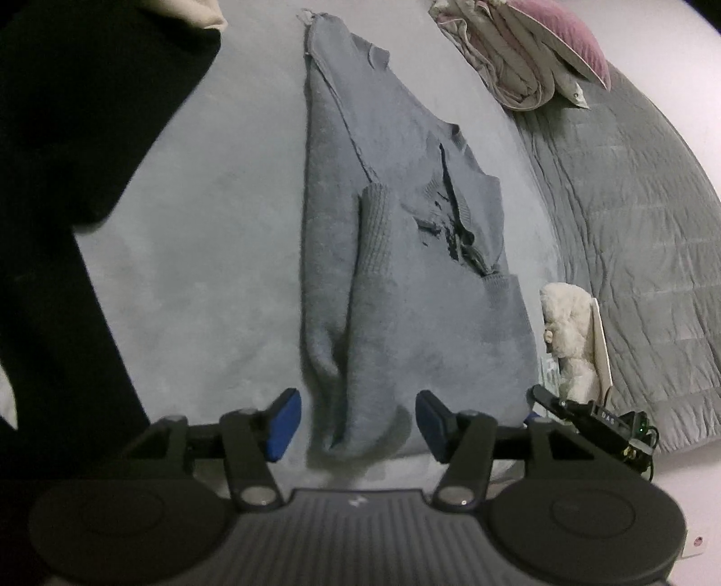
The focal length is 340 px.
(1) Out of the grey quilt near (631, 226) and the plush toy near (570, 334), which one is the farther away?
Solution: the grey quilt
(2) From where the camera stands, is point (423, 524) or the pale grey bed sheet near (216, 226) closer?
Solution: It's point (423, 524).
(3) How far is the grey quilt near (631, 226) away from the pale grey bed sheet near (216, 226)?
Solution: Looks like 96.7 cm.
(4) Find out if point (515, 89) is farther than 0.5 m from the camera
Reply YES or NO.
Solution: YES
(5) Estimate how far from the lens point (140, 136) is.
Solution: I'd say 10.8 cm.
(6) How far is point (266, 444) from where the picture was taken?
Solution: The camera is 9.0 cm from point (266, 444).
